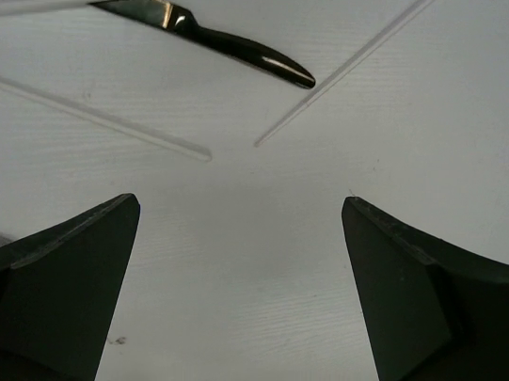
tcp to the knife near [154, 11] along the approach axis, how far
A rough figure will do. 15 cm
Moving forward 20 cm along where it's aimed, does the hand stay short of the dark glossy handle? True or false? false
